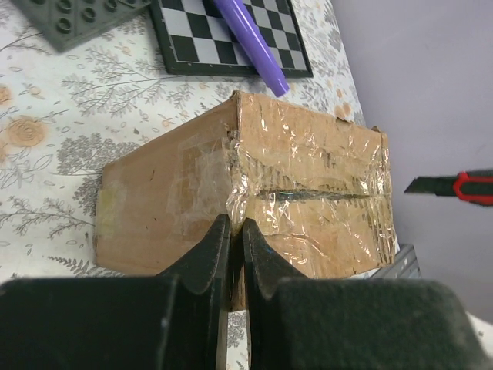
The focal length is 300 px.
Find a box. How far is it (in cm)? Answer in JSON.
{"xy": [298, 169], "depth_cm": 17.3}
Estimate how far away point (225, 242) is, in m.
0.110
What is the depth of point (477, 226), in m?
0.648
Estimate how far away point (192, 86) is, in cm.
41.1
